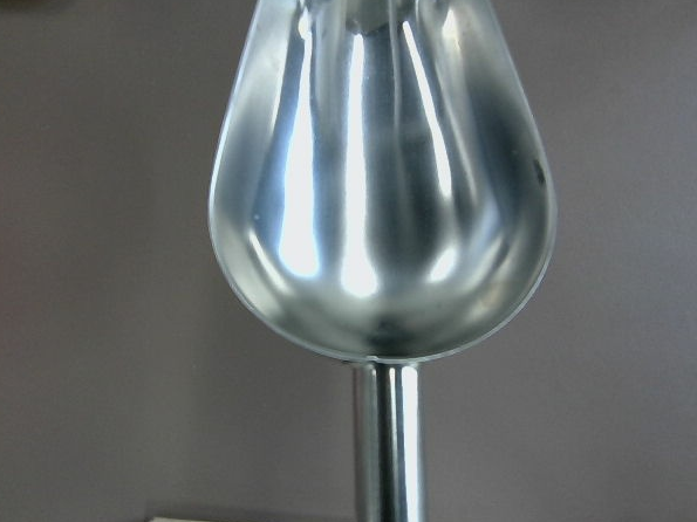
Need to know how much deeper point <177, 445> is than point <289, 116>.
22.6 cm
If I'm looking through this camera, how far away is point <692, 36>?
35.6 cm
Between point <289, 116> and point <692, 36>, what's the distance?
33.0 cm
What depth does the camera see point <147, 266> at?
36.9 cm
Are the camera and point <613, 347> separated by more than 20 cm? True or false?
true
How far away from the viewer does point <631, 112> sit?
36.3 cm
